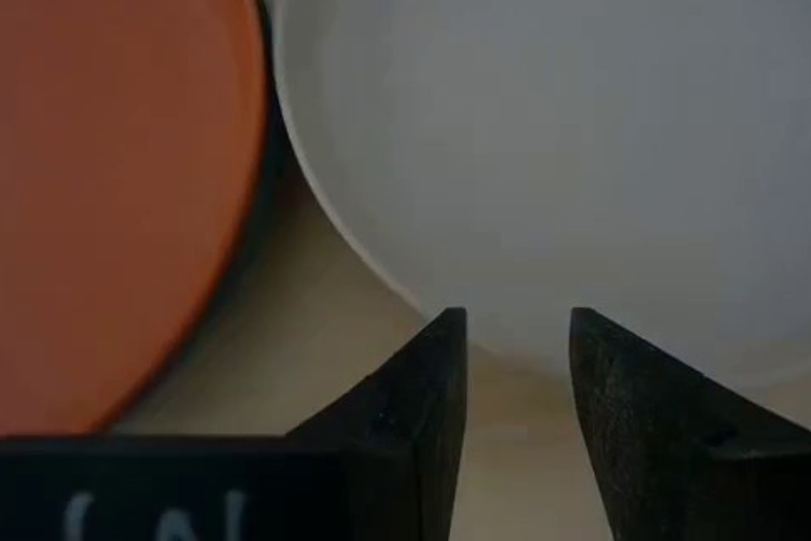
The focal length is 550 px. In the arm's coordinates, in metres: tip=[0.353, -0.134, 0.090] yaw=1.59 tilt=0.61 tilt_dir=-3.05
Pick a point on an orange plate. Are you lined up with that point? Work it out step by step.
Orange plate: pixel (101, 101)
Going straight down, the gripper lands at: (523, 350)
Offset right in the image ~ -0.124 m
Offset up in the image ~ 0.072 m
Image right, in the arm's axes = (cos(yaw), sin(yaw)) = (cos(1.59), sin(1.59)) = (-0.019, 1.000)
Image up, in the arm's axes = (-sin(yaw), cos(yaw)) = (-1.000, -0.019)
Move = offset right * image right + offset up * image up = -0.124 * (-0.019, 1.000) + 0.072 * (-1.000, -0.019) = (-0.070, -0.125) m
New position = tip + move = (0.353, -0.134) + (-0.070, -0.125) = (0.283, -0.259) m
Length of the move = sqrt((-0.070)**2 + (-0.125)**2) = 0.143 m
Lined up (within 0.02 m)? 0.143 >= 0.02, so no
